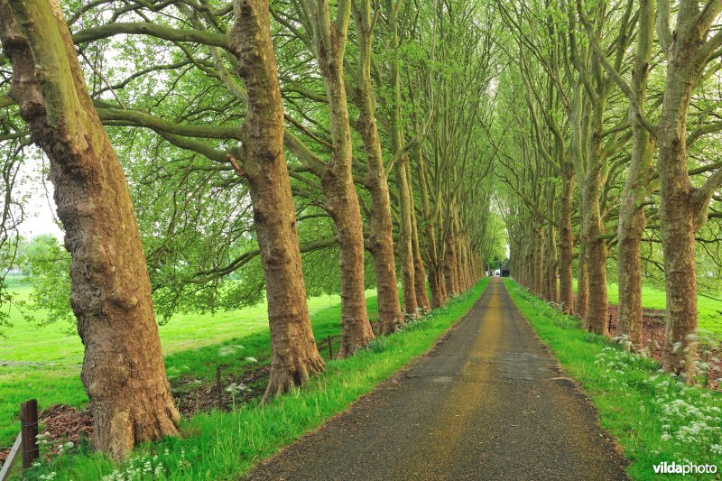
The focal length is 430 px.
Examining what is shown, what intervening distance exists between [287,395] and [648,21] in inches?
447

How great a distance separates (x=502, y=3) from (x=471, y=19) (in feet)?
5.17

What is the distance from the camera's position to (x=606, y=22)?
15641 mm

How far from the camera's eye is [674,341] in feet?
26.3

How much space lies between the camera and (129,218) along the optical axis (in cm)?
500

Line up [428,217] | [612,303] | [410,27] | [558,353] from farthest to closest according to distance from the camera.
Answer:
[612,303] → [428,217] → [410,27] → [558,353]

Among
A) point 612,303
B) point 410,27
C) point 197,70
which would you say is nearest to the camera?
point 197,70

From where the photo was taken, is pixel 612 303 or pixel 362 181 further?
pixel 612 303

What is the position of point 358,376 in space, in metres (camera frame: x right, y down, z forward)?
(-0.04, 2.37, 7.42)

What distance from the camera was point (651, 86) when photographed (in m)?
15.9

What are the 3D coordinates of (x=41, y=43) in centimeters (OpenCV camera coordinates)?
(-300, -185, 401)

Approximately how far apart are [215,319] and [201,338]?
15.6m

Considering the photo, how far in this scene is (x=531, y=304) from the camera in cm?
2558

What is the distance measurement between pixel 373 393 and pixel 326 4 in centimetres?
837

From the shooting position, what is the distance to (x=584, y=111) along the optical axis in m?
15.1

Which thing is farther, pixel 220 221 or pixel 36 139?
pixel 220 221

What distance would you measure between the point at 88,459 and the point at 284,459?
1974mm

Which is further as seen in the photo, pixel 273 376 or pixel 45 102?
pixel 273 376

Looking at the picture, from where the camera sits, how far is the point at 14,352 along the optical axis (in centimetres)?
2692

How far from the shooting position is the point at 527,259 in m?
45.2

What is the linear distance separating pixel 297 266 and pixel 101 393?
3642 millimetres

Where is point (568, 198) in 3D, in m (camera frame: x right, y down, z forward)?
(8.74, -1.79, 18.00)

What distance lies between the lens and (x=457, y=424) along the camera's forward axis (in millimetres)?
5250
